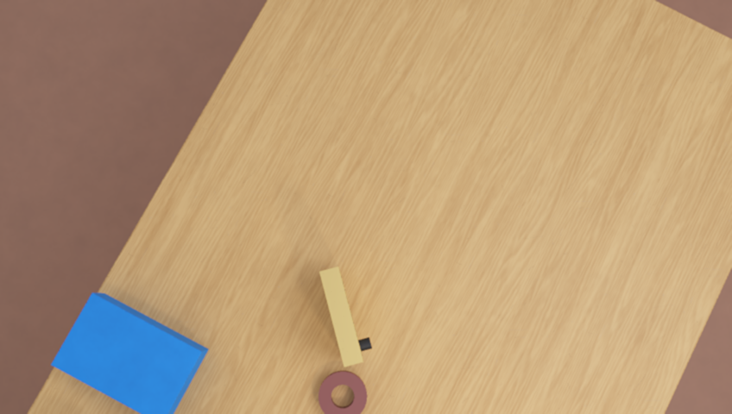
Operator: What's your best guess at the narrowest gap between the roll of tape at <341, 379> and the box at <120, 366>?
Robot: 17cm
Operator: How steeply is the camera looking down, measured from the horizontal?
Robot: 82 degrees
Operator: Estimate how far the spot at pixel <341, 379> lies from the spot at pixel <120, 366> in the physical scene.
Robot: 30cm
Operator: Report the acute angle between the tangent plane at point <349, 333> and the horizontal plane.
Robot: 0 degrees
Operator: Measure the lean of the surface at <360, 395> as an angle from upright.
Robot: 90 degrees
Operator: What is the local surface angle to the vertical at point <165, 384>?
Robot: 90 degrees
